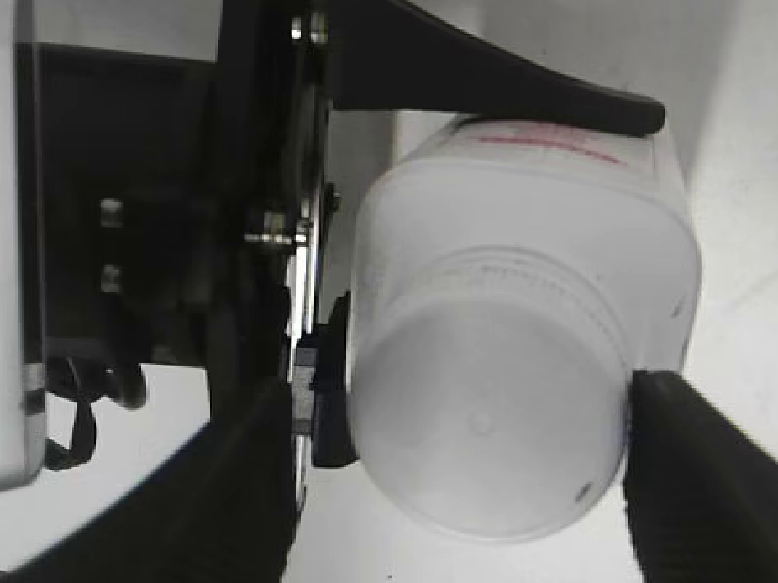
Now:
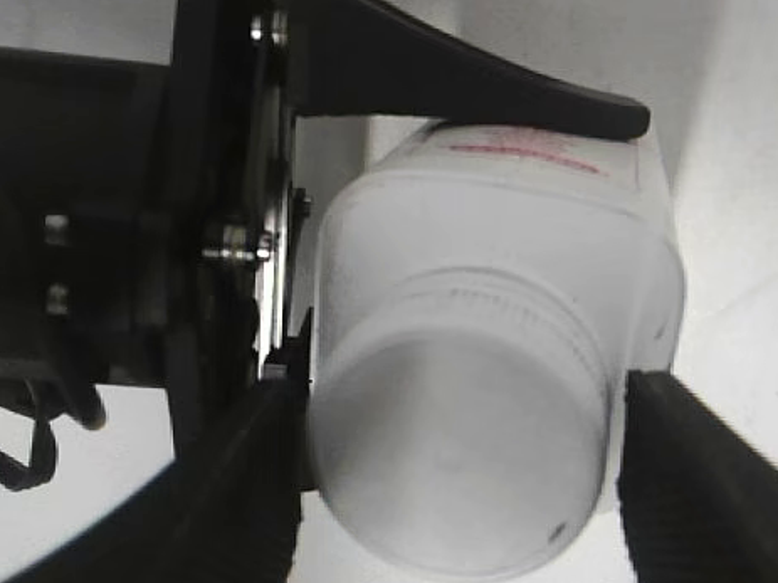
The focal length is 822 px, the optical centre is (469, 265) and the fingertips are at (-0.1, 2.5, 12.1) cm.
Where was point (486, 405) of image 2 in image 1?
[515, 367]
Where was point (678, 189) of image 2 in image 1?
[692, 183]
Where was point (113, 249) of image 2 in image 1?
[163, 231]
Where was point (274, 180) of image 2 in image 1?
[309, 172]
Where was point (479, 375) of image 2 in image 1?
[510, 343]
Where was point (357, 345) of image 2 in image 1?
[394, 318]
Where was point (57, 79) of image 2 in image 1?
[115, 73]
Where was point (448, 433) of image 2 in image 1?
[481, 397]
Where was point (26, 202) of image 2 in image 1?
[83, 187]
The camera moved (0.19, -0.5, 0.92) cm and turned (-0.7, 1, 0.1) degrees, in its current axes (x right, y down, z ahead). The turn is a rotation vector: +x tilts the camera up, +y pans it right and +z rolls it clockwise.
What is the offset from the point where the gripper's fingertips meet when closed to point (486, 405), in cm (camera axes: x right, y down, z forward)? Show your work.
Match in image 1: (515, 367)
Lens distortion: small
Corrected for the turn = (515, 367) rotated by (0.7, -1, -0.1) degrees = (501, 357)
Disparity in y = 357 − 405 = -48 px
Pixels from centre = 357 − 265 = 92 px
Depth = (focal length × move down − pixels from centre × move ahead) / disparity = (822 × (-0.5) − 92 × 0.92) / (-48) = (-411 − 84.64) / (-48) = -495.64 / (-48) = 10.3 cm
Right of the camera = (x − centre x) × depth / focal length = (486 − 469) × 10.3 / 822 = 0.2 cm
Down from the camera = (y − centre y) × depth / focal length = (405 − 265) × 10.3 / 822 = 1.8 cm
From the fingertips = (right, down, depth) − fingertips = (0.2, 1.8, 10.3) − (-0.1, 2.5, 12.1) = (0.3, -0.7, -1.8) cm
Between the fingers? maybe
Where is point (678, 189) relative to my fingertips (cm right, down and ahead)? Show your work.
Match in image 1: (692, 183)
Lens distortion: small
Corrected for the turn = (692, 183) rotated by (0.7, -1, -0.1) degrees = (677, 173)
Disparity in y = 173 − 189 = -16 px
Pixels from centre = 173 − 265 = -92 px
Depth = (focal length × move down − pixels from centre × move ahead) / disparity = (822 × (-0.5) − (-92) × 0.92) / (-16) = (-411 − (-84.64)) / (-16) = -326.36 / (-16) = 20.4 cm
Right of the camera = (x − centre x) × depth / focal length = (678 − 469) × 20.4 / 822 = 5.2 cm
Down from the camera = (y − centre y) × depth / focal length = (189 − 265) × 20.4 / 822 = -1.9 cm
From the fingertips = (right, down, depth) − fingertips = (5.2, -1.9, 20.4) − (-0.1, 2.5, 12.1) = (5.3, -4.4, 8.3) cm
Between the fingers? no
